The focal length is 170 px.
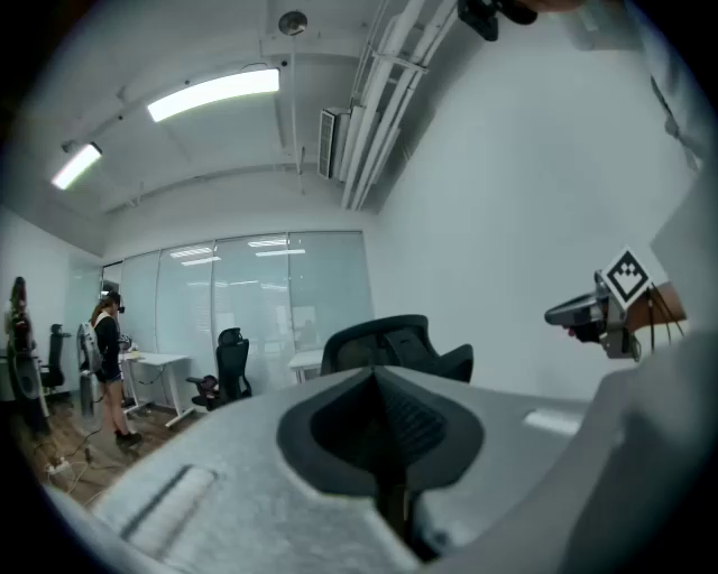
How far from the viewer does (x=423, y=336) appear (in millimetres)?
430
